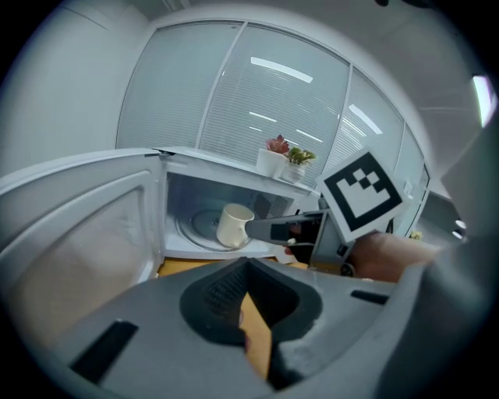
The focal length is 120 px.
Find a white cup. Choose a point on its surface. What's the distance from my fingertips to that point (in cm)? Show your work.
Where the fingertips would meet: at (257, 253), depth ≈ 11.0 cm
White cup: at (231, 233), depth ≈ 27.1 cm
Ahead = object depth - fingertip depth = 27.1 - 11.0 = 16.1 cm
Right of the fingertips ≈ -5.0 cm
Down from the fingertips ≈ 2.7 cm
Distance = sqrt(ahead^2 + right^2 + down^2) = sqrt(16.1^2 + (-5.0)^2 + 2.7^2) = 17.1 cm
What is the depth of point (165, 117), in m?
0.760
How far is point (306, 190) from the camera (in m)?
0.281
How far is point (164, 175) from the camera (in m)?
0.168
